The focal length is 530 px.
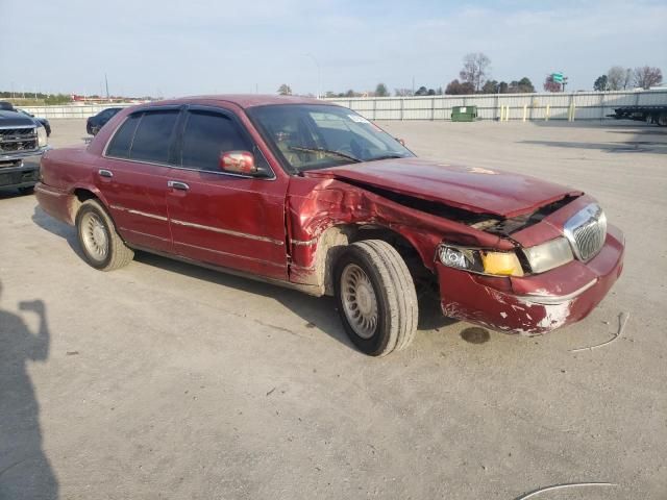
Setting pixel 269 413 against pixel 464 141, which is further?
pixel 464 141

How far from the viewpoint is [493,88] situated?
250ft

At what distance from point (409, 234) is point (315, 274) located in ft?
2.63

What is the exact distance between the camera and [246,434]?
2.69 meters

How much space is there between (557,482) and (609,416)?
66 centimetres

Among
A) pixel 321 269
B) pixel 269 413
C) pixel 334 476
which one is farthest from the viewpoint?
pixel 321 269

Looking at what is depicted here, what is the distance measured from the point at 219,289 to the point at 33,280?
190 centimetres

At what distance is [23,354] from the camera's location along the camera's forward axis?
3.58 m

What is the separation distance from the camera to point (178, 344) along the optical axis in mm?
3697

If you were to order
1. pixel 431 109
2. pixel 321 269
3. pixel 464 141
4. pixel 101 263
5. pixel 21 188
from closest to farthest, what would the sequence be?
pixel 321 269 → pixel 101 263 → pixel 21 188 → pixel 464 141 → pixel 431 109

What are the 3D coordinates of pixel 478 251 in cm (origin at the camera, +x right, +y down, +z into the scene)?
(79, 1, 287)

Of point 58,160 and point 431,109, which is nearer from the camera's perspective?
point 58,160

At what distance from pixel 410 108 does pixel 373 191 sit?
151ft

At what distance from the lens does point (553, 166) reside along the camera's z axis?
12.3 meters

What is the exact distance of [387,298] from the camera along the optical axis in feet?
10.3

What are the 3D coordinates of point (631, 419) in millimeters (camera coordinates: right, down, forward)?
(1529, 870, 2711)

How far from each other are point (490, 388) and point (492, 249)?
0.83 m

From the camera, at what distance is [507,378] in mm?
3141

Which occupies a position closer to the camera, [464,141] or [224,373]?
[224,373]

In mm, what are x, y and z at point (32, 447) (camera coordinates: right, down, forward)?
(-1496, 983, 2625)

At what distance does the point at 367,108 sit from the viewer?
4844cm

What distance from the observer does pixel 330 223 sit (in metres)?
3.60

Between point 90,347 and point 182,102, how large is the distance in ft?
7.10
